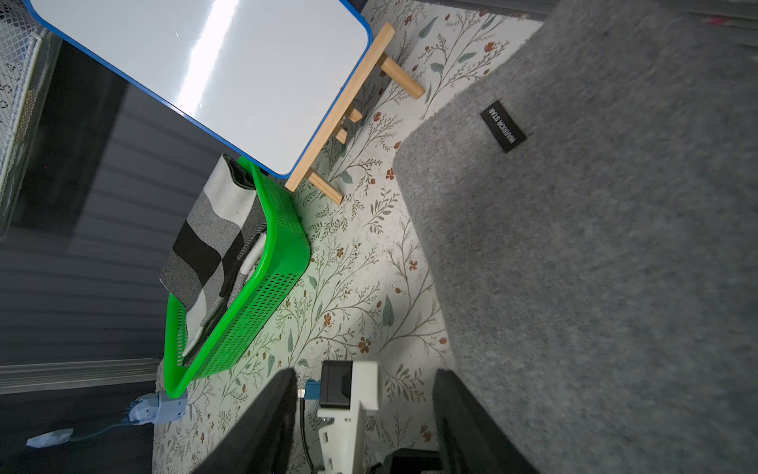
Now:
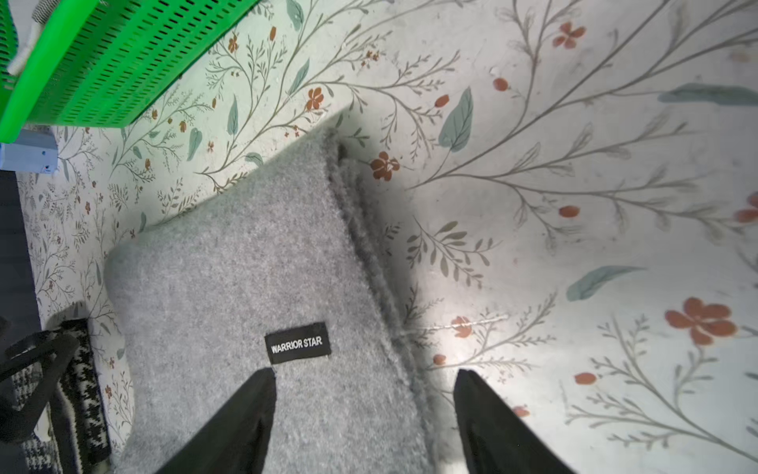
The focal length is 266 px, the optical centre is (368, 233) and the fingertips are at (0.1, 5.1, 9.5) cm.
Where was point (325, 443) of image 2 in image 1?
out of view
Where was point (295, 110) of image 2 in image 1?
[319, 328]
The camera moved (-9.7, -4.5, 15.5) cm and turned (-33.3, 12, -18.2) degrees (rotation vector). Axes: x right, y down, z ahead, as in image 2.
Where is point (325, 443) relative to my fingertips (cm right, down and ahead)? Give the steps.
Same point in image 1: out of view, so can't triangulate
Estimated depth ≈ 16.1 cm
Right of the camera ≈ -2.6 cm
Down from the camera ≈ 11.9 cm
Offset = (right, down, depth) − fingertips = (-2.6, 11.9, 16.1) − (0.1, 5.1, 9.5) = (-2.7, 6.8, 6.6) cm
Would the fingertips close on that exact spot? no
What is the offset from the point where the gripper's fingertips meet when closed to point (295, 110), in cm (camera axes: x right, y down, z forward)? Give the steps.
Same point in image 1: (319, 328)
Lens distortion: small
Without the rotation = (319, 328) rotated by (33.3, -12, 18.2) degrees = (255, 140)
Disparity in x = 255 − 295 = -40 px
Pixels from centre = 255 − 368 = -113 px
Depth = (focal length × move right − pixels from centre × move ahead) ÷ disparity = (266 × (-9.7) − (-113) × 15.5) ÷ (-40) = (-2580.2 − (-1751.5)) ÷ (-40) = -828.7 ÷ (-40) = 20.7 cm
Right of the camera ≈ -5.8 cm
Down from the camera ≈ -8.9 cm
Offset = (right, down, depth) − fingertips = (-5.8, -8.9, 20.7) − (0.1, 5.1, 9.5) = (-5.9, -14.0, 11.2) cm
Would the fingertips close on that exact spot? no
